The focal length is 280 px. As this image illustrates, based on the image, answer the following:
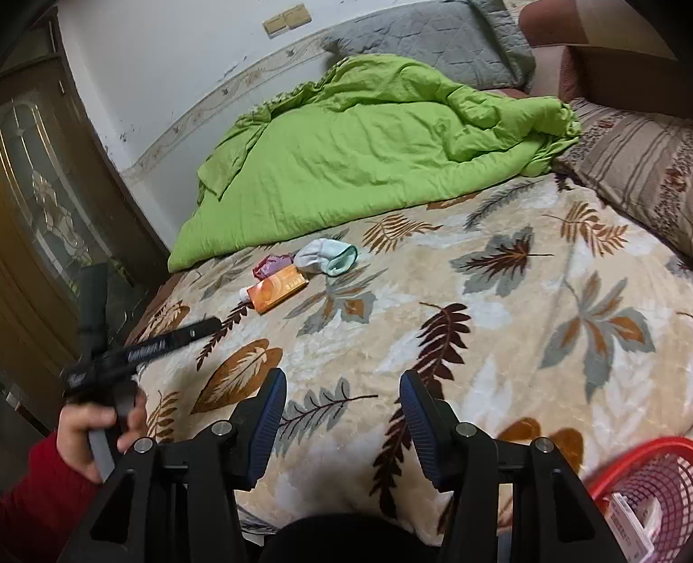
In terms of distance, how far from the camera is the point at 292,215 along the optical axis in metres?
0.660

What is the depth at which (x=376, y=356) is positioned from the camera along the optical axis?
0.297 m

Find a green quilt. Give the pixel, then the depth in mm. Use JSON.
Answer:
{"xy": [370, 149], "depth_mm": 648}

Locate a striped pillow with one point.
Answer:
(649,171)

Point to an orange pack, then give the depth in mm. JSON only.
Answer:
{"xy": [280, 288], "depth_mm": 463}

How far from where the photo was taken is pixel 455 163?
0.593m

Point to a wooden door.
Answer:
(35, 216)

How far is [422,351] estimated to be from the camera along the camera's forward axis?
27.5 centimetres

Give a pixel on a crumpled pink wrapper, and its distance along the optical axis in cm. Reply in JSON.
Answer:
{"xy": [271, 264], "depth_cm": 50.0}

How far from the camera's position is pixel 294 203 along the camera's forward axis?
0.666 meters

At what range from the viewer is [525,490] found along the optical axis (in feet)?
0.164

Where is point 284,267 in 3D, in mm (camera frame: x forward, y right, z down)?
(507, -115, -27)

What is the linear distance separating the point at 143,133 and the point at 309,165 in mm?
988

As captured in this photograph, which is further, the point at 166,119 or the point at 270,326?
the point at 166,119

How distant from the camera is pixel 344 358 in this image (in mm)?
312

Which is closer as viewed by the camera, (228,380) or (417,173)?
(228,380)

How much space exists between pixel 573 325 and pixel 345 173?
0.592 metres

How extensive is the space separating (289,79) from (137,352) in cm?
102.3

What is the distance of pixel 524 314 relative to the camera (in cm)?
25.2

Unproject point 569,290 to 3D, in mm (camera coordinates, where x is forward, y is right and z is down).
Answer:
(245, 259, 4)

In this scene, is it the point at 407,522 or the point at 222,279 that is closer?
the point at 407,522

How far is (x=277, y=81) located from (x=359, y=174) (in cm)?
58.8

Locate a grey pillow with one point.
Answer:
(437, 40)
